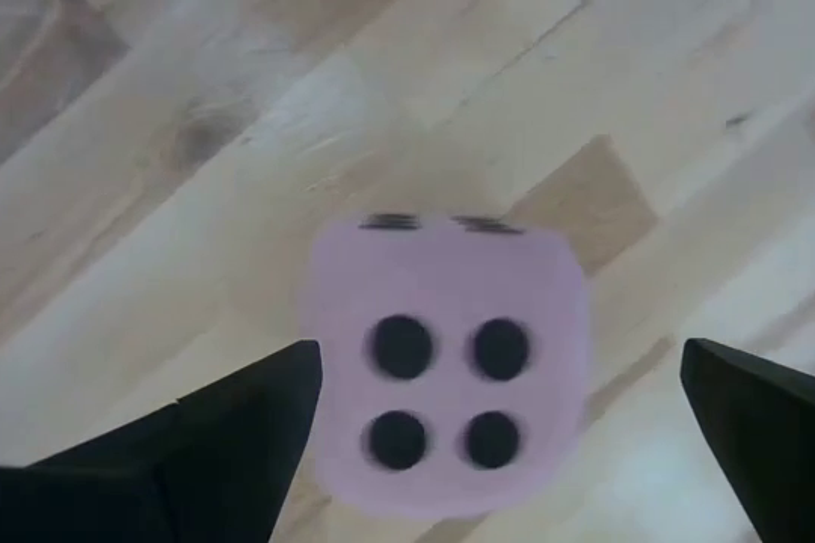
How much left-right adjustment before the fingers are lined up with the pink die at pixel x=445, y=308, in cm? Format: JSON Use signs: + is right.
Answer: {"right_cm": -1.5}
